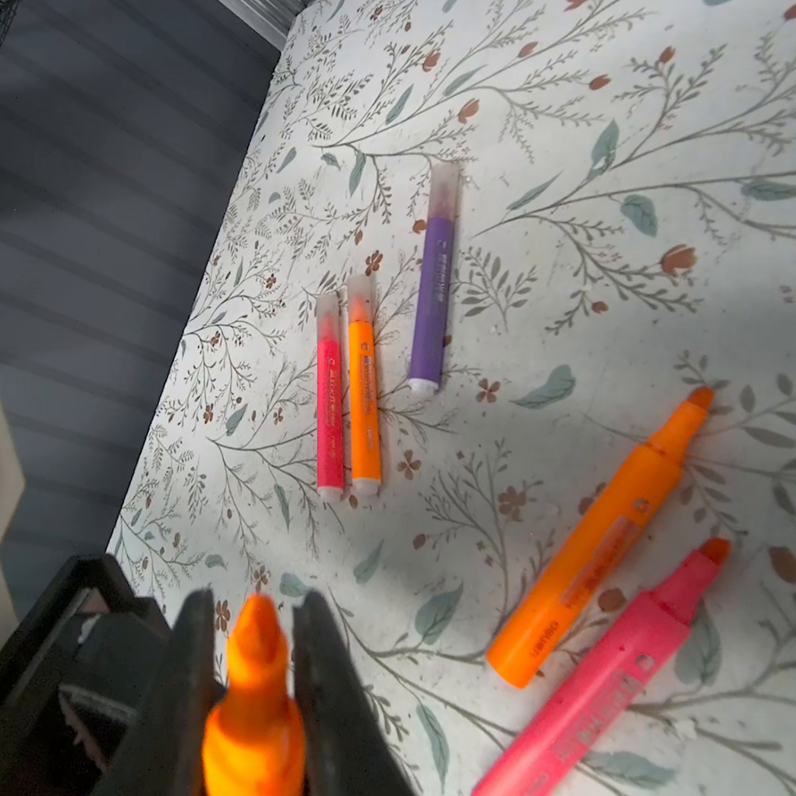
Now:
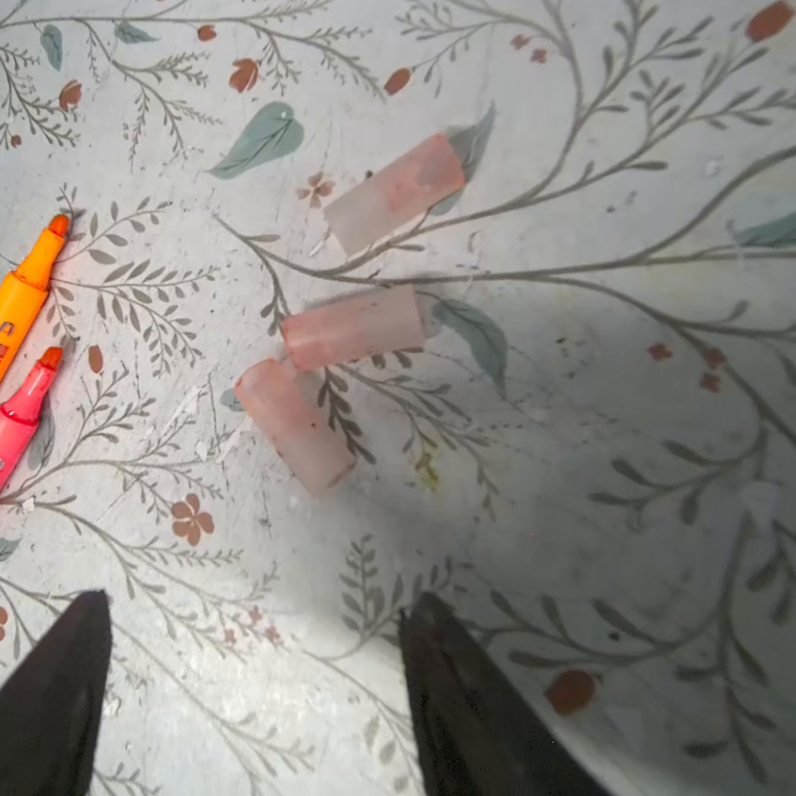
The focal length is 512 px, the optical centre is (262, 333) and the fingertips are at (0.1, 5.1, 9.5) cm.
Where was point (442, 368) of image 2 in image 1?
out of view
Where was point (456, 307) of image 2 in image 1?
out of view
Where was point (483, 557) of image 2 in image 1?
out of view
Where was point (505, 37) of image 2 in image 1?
out of view
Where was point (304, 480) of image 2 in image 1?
out of view
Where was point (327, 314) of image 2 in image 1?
out of view
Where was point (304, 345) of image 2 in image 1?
out of view
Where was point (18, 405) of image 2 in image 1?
[673, 600]
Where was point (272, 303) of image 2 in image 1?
out of view
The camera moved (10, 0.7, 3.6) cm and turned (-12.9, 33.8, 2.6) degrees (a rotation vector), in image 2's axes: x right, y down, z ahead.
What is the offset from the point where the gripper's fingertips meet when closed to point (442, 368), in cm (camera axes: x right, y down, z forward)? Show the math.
In image 1: out of view, so can't triangulate
Estimated depth ≈ 13.5 cm
Right of the camera = (x − centre x) × depth / focal length = (442 − 262) × 13.5 / 512 = 4.7 cm
Down from the camera = (y − centre y) × depth / focal length = (368 − 333) × 13.5 / 512 = 0.9 cm
From the fingertips = (right, down, depth) − fingertips = (4.7, 0.9, 13.5) − (0.1, 5.1, 9.5) = (4.6, -4.2, 4.0) cm
Between the fingers? no
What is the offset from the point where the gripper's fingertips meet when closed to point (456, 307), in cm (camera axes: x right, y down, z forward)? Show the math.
In image 1: out of view, so can't triangulate
Estimated depth ≈ 13.5 cm
Right of the camera = (x − centre x) × depth / focal length = (456 − 262) × 13.5 / 512 = 5.1 cm
Down from the camera = (y − centre y) × depth / focal length = (307 − 333) × 13.5 / 512 = -0.7 cm
From the fingertips = (right, down, depth) − fingertips = (5.1, -0.7, 13.5) − (0.1, 5.1, 9.5) = (5.0, -5.8, 4.0) cm
Between the fingers? no
